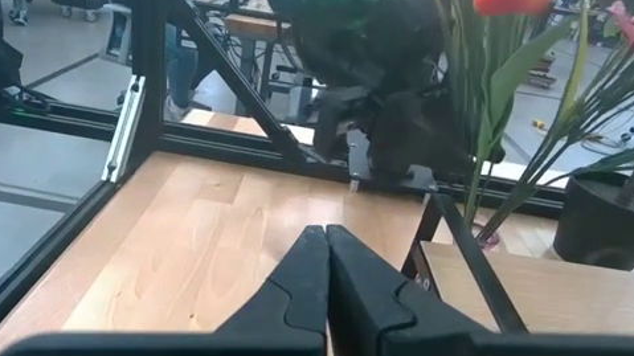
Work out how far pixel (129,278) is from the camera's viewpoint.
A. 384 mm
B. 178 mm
A. 384 mm
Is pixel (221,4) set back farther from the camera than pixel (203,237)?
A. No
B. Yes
B. Yes
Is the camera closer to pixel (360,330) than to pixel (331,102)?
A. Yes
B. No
A. Yes
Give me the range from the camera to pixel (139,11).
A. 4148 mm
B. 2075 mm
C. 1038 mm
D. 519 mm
D. 519 mm
